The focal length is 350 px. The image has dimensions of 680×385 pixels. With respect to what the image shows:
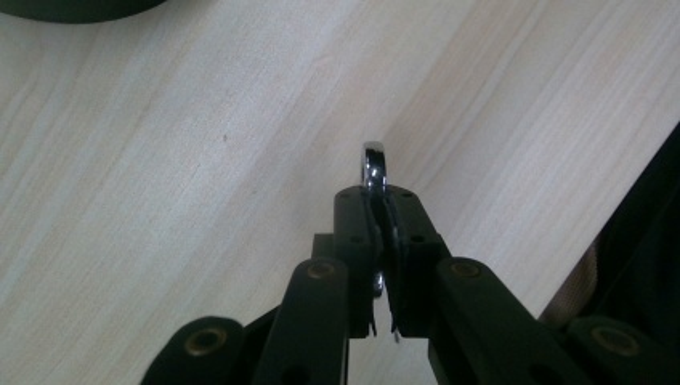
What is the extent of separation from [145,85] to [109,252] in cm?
6.8

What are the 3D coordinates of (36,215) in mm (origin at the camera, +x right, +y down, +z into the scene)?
(-118, 9, 134)

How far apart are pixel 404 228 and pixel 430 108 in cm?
7.8

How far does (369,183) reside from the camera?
0.103 m

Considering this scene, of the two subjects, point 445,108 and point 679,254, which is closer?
point 445,108

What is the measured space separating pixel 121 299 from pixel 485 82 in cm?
17.6

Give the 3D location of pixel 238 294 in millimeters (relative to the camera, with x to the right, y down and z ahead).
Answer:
(-42, 43, 146)

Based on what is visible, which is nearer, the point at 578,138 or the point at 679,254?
the point at 578,138

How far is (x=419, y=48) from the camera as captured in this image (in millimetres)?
141

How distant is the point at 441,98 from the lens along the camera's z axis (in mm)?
144

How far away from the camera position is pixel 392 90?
0.466 feet

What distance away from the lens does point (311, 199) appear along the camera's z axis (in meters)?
0.144

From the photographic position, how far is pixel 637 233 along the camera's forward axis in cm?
20.7

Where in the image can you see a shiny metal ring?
(372, 166)

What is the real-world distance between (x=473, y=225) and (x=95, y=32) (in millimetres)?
169

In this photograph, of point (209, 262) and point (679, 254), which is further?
point (679, 254)

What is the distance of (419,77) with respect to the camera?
142 millimetres

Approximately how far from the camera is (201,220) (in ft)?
0.462
